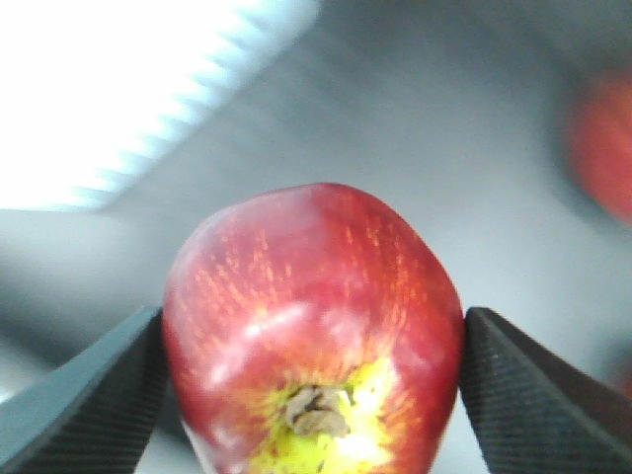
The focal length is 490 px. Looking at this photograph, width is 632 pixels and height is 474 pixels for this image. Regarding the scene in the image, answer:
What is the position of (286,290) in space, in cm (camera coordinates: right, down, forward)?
(-0.6, 1.3, 9.4)

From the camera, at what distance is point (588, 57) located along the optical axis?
1.028ft

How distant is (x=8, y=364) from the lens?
237 millimetres

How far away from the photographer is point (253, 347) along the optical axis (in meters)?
0.091

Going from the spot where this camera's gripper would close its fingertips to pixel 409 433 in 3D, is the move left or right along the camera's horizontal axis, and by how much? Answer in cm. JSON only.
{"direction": "right", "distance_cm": 1.7}

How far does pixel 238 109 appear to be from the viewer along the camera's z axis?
0.324 meters

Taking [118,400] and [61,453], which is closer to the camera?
[61,453]

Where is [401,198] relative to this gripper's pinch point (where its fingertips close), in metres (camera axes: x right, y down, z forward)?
(0.053, -0.044, 0.194)

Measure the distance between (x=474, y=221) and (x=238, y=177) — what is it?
15.4 cm

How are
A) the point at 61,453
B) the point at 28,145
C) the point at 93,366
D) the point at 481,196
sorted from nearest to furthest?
the point at 61,453, the point at 93,366, the point at 28,145, the point at 481,196

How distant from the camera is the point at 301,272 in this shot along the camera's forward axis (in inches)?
3.76

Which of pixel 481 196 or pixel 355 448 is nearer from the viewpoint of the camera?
pixel 355 448

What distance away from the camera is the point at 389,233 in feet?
0.358

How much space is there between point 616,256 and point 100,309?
31.7cm

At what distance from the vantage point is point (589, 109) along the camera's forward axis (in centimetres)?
31.0

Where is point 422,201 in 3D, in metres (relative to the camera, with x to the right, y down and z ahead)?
(0.066, -0.012, 0.313)

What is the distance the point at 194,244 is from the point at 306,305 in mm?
35

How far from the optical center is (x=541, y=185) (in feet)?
1.012

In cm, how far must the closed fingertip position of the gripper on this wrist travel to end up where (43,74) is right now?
18.2

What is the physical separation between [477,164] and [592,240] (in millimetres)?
82

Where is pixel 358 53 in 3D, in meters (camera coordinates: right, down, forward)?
(0.026, -0.110, 0.323)

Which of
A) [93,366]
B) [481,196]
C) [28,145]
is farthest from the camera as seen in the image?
[481,196]

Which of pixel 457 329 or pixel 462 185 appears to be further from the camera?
pixel 462 185

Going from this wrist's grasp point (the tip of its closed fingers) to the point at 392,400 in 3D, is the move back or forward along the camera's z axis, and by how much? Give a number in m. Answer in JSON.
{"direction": "back", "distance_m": 0.025}

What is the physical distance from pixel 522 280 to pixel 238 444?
0.832ft

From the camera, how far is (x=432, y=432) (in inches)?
3.42

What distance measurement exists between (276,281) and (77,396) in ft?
0.124
